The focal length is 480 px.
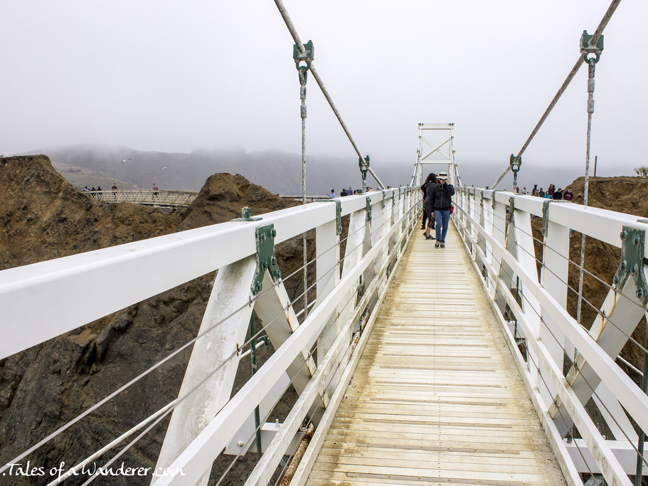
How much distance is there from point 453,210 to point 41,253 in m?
16.1

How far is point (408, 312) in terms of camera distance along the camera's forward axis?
16.1 ft

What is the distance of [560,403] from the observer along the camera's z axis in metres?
2.52

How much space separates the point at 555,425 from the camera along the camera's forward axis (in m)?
2.61

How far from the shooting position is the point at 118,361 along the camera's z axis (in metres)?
13.4

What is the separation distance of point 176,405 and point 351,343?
2457 mm

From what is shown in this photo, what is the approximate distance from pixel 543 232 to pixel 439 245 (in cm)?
611

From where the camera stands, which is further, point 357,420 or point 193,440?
point 357,420

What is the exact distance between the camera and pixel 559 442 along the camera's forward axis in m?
2.40

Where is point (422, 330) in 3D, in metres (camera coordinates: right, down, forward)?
(0.89, 0.79, 4.39)

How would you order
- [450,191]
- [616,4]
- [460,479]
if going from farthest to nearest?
[450,191]
[616,4]
[460,479]

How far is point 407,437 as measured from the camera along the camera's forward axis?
2.68 m

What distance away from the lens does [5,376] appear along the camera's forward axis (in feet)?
52.1

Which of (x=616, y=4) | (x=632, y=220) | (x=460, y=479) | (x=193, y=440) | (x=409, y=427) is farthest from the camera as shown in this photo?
(x=616, y=4)

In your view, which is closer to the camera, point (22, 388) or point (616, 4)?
point (616, 4)

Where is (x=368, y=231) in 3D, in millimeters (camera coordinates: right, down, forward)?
(351, -90, 3857)

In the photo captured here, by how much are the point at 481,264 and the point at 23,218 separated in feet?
66.6

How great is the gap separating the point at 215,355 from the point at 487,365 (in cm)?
274

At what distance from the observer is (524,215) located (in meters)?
3.53

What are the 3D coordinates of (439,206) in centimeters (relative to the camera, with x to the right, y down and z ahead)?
(201, -63, 841)

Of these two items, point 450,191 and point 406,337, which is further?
point 450,191

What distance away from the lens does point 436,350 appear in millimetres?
3931

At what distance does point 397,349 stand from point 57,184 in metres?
20.9
